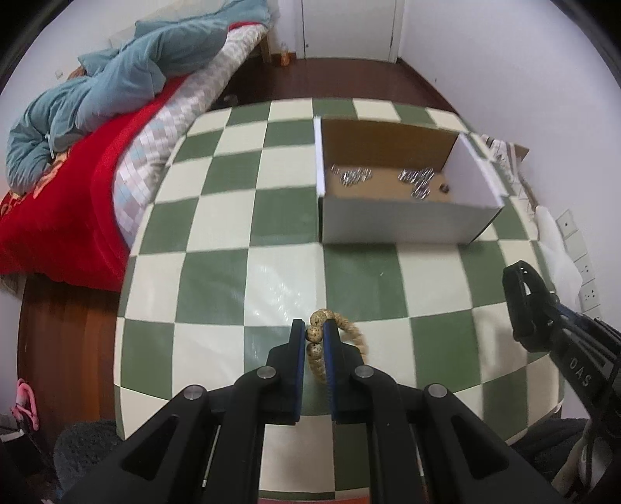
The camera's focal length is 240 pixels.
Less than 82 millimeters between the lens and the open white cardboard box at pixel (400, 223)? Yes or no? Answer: no
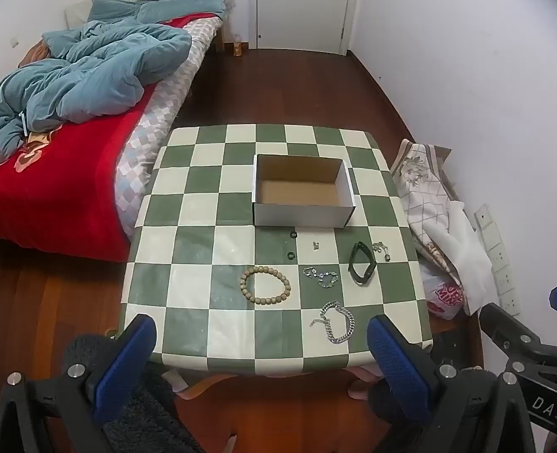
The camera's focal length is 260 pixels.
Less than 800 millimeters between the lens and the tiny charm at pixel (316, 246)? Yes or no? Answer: yes
